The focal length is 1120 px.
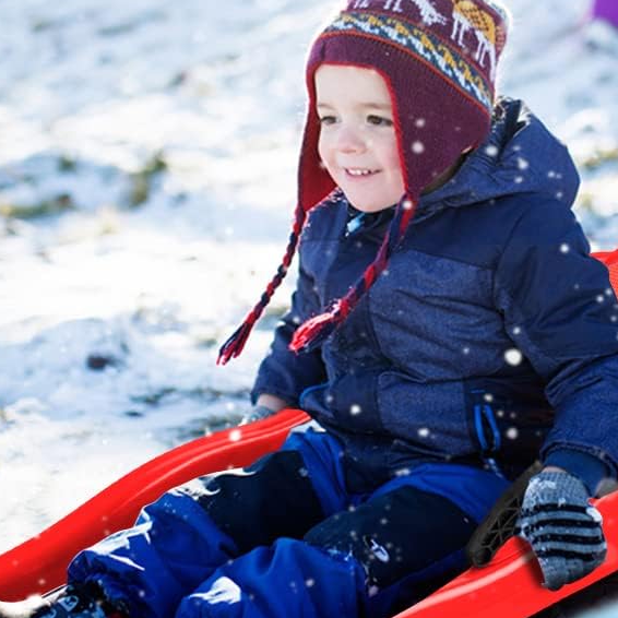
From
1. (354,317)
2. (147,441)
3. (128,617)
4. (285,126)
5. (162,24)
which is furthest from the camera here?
(162,24)

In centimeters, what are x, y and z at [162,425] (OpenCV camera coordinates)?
(-36, 29, 279)

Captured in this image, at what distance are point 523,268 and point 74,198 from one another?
10.4 feet

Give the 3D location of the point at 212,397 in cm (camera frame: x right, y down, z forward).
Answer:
(-25, 23, 294)

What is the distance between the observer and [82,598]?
1689mm

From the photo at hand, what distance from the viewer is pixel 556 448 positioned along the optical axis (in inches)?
68.4

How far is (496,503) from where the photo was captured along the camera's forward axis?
5.89 feet

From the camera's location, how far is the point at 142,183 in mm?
4746

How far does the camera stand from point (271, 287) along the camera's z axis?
7.25ft

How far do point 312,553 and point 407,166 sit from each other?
0.63 metres

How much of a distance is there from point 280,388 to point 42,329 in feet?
3.91

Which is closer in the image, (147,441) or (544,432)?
(544,432)

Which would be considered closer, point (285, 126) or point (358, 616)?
point (358, 616)

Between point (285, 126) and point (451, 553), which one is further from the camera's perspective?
point (285, 126)

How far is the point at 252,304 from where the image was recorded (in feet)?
11.6

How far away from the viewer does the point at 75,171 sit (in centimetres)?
497

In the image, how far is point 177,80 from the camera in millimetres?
6119

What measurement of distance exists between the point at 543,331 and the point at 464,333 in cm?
14

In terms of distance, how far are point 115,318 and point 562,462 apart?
188 centimetres

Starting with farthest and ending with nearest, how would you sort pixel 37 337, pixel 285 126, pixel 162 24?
pixel 162 24, pixel 285 126, pixel 37 337

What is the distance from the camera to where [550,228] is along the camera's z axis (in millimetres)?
1836

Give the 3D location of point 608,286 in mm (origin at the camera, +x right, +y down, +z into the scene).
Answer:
(501, -37, 1854)

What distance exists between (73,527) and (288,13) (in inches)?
208
